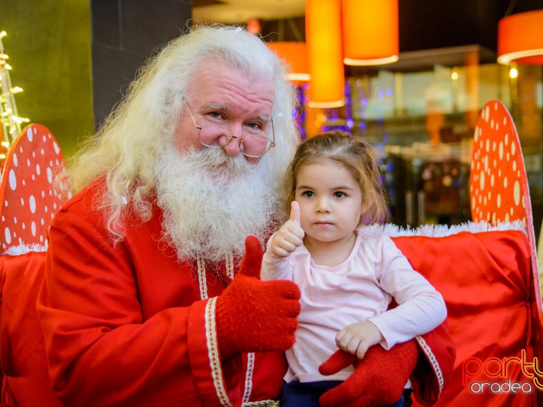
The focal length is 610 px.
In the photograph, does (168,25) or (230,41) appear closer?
(230,41)

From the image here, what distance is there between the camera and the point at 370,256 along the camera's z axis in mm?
1820

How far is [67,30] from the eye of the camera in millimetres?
4251

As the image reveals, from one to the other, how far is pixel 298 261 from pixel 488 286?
82 cm

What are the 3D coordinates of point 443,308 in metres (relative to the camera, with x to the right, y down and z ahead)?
(0.48, 0.29, 1.72)

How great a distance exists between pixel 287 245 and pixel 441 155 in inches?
240

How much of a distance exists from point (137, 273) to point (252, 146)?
0.53 m

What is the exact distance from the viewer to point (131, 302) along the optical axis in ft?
5.40

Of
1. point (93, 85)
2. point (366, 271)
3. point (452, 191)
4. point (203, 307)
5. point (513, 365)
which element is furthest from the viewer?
point (452, 191)

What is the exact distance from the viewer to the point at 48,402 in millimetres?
2105

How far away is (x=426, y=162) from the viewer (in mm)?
7383

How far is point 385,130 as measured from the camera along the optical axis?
783 cm

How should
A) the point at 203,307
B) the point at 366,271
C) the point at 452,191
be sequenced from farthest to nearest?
the point at 452,191, the point at 366,271, the point at 203,307

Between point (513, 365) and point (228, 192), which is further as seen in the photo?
point (513, 365)

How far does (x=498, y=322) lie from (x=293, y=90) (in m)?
1.15

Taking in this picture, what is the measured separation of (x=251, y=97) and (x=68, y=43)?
2.84 m

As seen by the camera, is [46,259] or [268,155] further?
[268,155]

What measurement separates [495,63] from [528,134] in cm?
97

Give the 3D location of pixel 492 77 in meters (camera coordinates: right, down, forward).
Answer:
(2.36, -1.35, 6.56)

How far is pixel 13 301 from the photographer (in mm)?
2239

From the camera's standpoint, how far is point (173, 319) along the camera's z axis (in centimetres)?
149

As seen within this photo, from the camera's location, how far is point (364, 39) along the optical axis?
3820 millimetres

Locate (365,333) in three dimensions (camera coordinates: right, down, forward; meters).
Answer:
(0.25, 0.34, 1.59)
